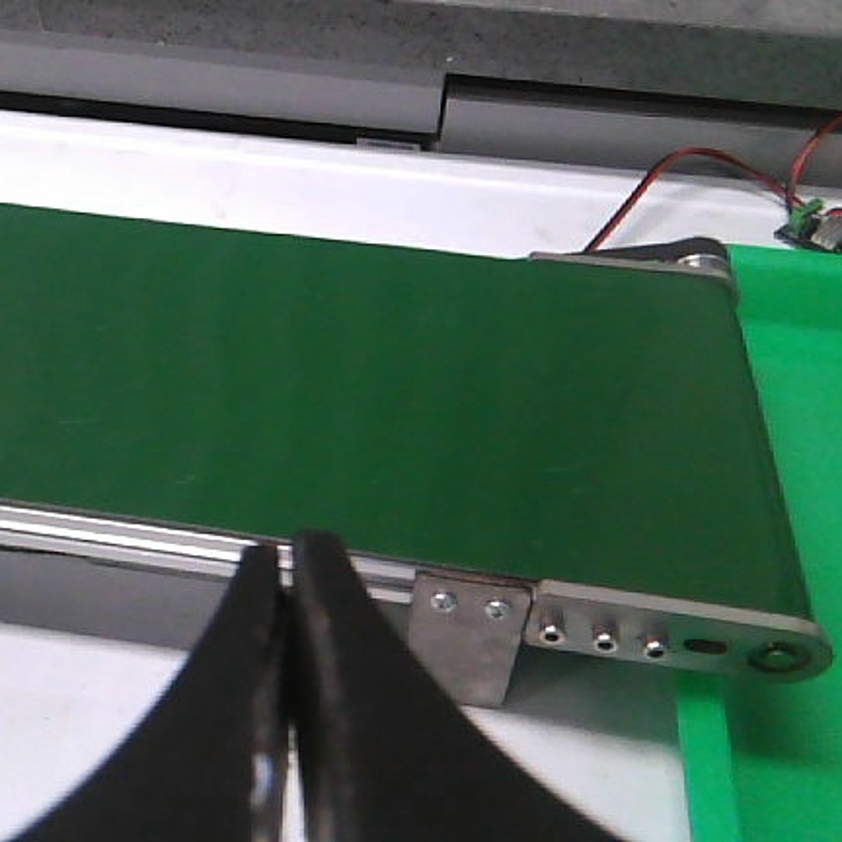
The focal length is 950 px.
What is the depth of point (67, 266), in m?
0.379
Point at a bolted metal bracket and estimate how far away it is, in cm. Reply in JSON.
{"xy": [468, 618], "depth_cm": 28.9}
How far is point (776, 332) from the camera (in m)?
0.432
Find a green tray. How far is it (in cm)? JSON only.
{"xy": [809, 763], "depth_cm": 30.1}
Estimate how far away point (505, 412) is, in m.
0.322
